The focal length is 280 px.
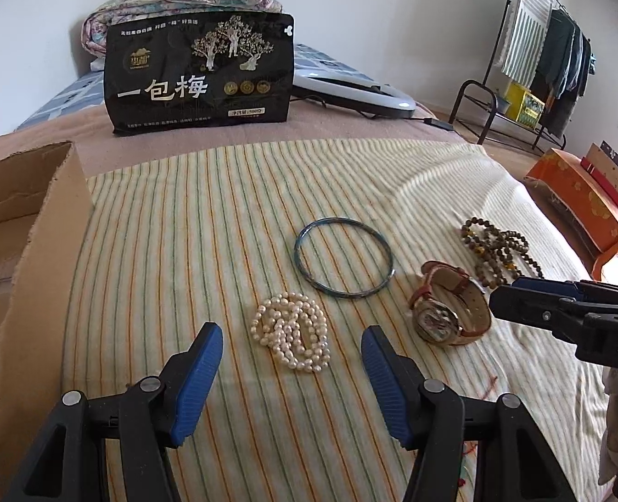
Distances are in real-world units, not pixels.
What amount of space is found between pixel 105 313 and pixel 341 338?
0.455 feet

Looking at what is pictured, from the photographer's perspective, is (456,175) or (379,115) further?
(379,115)

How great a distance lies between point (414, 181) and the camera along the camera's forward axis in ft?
0.913

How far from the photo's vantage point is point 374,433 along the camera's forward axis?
118mm

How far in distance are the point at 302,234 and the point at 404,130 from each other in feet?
1.022

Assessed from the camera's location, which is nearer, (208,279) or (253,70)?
(208,279)

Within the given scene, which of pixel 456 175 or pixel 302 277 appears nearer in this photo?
pixel 302 277

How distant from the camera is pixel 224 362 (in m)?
0.130

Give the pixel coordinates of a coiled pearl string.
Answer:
(291, 331)

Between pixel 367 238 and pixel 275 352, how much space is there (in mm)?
112

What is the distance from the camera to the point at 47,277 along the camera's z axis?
10.0cm

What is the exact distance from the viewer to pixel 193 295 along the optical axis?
0.152 metres

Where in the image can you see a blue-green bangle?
(344,257)

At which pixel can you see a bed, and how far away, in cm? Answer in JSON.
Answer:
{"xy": [381, 125], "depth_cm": 39.3}

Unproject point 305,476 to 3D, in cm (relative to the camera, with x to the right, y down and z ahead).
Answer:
(0.0, 10.3, 9.9)

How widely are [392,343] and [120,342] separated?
0.507 feet

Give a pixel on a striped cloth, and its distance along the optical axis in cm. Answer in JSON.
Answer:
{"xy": [206, 225], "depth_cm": 19.2}

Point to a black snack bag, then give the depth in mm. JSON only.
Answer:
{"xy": [199, 74], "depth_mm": 271}

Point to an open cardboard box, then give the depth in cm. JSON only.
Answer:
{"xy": [46, 262], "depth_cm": 10.0}

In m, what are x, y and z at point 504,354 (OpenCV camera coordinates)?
(0.143, 0.073, 0.159)

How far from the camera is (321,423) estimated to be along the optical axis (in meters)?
0.118

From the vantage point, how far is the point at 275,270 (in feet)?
0.576

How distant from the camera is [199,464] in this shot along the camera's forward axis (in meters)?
0.093
